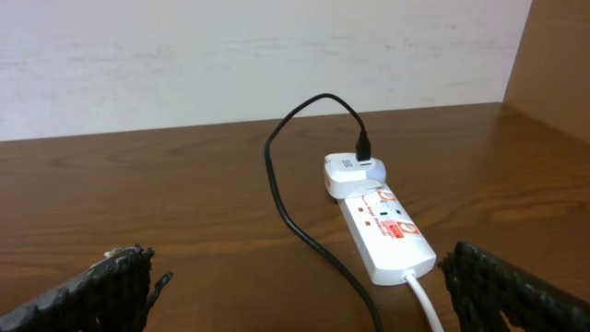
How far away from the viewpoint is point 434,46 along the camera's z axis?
23.26 inches

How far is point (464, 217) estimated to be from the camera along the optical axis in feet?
1.172

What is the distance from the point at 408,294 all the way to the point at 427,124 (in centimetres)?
39.7

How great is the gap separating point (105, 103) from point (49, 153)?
13.2cm

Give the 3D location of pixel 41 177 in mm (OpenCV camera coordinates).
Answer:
(-398, 21, 469)

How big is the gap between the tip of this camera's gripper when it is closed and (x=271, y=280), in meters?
0.211

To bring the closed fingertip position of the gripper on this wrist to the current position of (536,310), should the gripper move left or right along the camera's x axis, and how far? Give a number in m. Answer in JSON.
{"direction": "right", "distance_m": 0.052}

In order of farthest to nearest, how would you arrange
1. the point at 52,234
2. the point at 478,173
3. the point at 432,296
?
1. the point at 478,173
2. the point at 52,234
3. the point at 432,296

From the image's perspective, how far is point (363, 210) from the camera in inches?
13.11

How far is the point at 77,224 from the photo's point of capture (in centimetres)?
37.1

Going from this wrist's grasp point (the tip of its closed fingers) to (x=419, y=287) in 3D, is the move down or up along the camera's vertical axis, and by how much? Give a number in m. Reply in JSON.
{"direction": "down", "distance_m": 0.073}

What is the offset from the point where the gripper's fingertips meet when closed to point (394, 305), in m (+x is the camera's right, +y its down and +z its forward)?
(0.090, 0.089, 0.166)

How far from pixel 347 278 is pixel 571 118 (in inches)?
21.02

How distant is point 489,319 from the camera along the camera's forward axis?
81mm

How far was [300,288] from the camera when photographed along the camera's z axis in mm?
281

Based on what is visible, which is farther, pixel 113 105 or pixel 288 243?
pixel 113 105

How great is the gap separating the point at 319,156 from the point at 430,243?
22.0 cm

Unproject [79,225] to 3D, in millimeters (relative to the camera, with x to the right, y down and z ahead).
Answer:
(-265, 76, 369)

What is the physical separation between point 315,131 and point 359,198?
0.243m

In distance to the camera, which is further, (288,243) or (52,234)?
(52,234)

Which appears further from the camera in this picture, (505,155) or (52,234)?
(505,155)

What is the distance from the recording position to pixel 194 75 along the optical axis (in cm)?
56.2

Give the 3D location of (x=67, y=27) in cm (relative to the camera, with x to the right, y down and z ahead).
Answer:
(-37.7, -23.0, 49.7)

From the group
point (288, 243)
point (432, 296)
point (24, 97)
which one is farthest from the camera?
point (24, 97)

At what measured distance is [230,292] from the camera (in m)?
0.279

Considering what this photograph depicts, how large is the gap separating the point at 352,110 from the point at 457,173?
23.5 cm

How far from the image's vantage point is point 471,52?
606 mm
